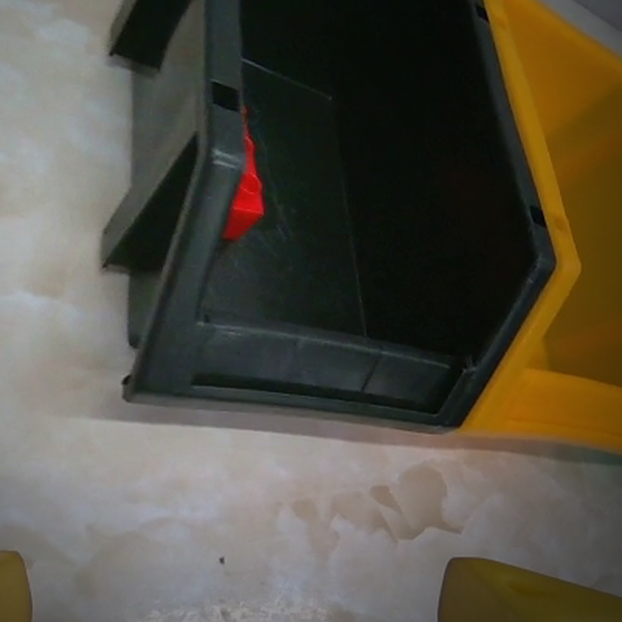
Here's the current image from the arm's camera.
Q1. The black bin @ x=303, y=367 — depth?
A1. The black bin @ x=303, y=367 sits about 17.5 cm away.

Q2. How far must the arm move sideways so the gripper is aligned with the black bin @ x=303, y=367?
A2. Best guess: 1.9 cm right.

